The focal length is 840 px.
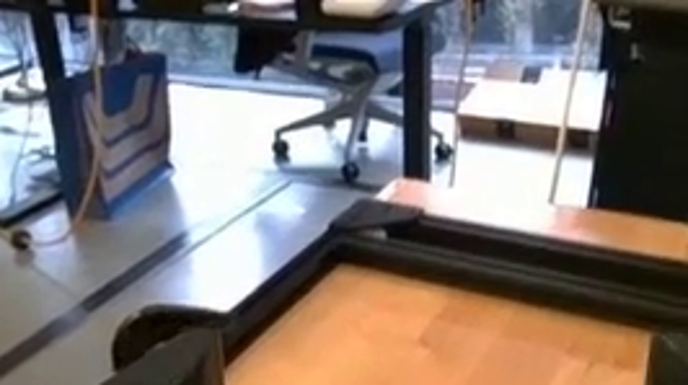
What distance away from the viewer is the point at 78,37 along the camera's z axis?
281.5 cm

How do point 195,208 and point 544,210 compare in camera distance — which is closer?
point 544,210

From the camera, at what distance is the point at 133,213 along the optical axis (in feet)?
9.51

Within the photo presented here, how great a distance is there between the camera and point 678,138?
79.32 inches

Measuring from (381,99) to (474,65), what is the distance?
57.9cm

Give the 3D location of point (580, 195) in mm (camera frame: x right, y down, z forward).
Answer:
(717, 10, 2548)

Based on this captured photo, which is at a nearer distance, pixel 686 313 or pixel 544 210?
pixel 686 313

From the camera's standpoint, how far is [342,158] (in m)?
3.27

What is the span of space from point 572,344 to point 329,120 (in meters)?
2.78

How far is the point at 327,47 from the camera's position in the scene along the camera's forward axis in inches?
122.36

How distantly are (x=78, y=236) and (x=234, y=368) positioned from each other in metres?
2.36

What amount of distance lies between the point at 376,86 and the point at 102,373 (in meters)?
1.52

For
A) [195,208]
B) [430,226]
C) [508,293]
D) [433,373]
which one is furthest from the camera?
[195,208]

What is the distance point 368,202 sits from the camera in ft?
2.40

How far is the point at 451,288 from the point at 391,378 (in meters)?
0.12

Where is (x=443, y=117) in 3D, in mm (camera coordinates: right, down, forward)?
(390, -291, 3309)

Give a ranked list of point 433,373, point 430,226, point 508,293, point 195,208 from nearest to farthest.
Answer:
point 433,373, point 508,293, point 430,226, point 195,208

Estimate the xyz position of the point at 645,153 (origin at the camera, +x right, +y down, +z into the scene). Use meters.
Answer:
(0.757, -0.096, 2.113)

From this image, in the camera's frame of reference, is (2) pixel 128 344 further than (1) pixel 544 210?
No

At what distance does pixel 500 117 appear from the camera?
3218 millimetres

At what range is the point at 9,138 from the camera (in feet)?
11.98

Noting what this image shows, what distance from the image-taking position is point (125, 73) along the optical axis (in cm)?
288.1

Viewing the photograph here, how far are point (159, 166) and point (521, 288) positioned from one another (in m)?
2.67
